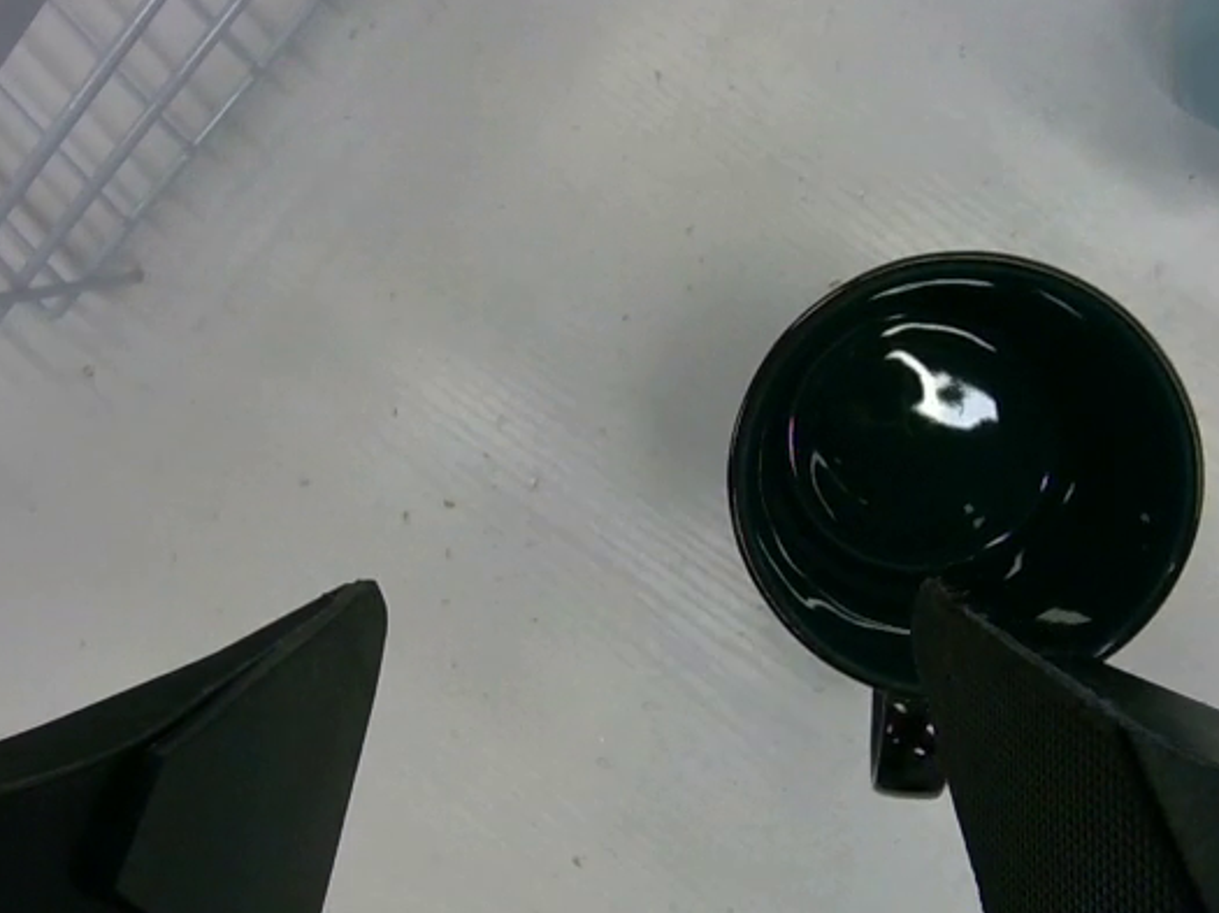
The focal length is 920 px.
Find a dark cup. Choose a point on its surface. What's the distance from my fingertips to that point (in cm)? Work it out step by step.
Where the fingertips would meet: pixel (641, 575), depth ≈ 14.9 cm
Dark cup: pixel (964, 421), depth ≈ 24.6 cm
Forward = object depth − fingertip depth = 24.6 − 14.9 = 9.7 cm
Right of the fingertips ≈ 8.6 cm
Down from the fingertips ≈ -3.0 cm
Straight-line distance = √(forward² + right² + down²) = √(9.7² + 8.6² + (-3.0)²) = 13.3 cm
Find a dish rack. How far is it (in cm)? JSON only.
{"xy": [77, 33], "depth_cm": 28.7}
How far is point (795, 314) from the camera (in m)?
0.259
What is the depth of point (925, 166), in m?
0.247
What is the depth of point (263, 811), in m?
0.102
